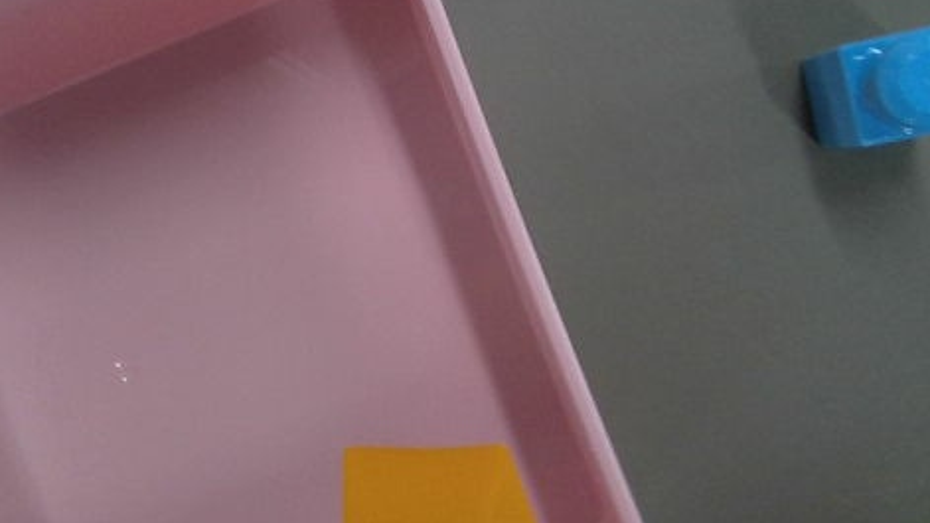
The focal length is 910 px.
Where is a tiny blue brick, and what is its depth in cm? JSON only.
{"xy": [901, 85], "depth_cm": 25.8}
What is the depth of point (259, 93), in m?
0.342
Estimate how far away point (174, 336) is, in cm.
34.7
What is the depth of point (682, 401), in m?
0.317
